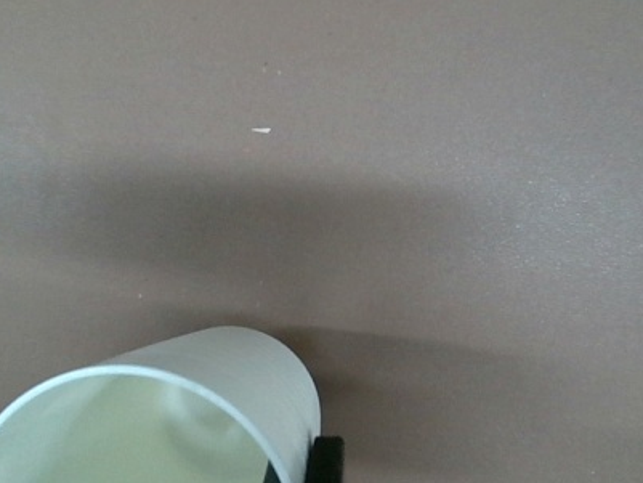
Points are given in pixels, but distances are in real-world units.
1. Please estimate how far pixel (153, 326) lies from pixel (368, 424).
About 8 cm.
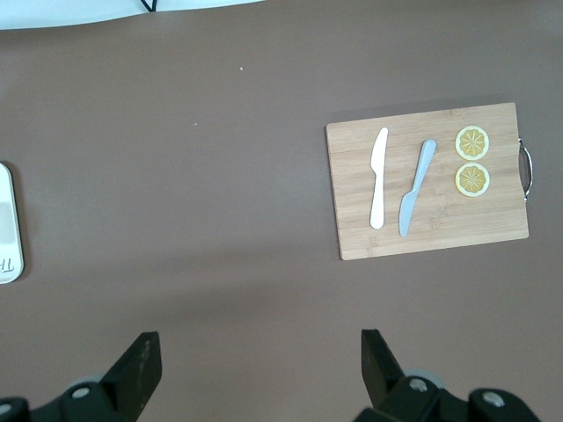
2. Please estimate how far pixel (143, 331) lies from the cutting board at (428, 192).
About 56 cm.
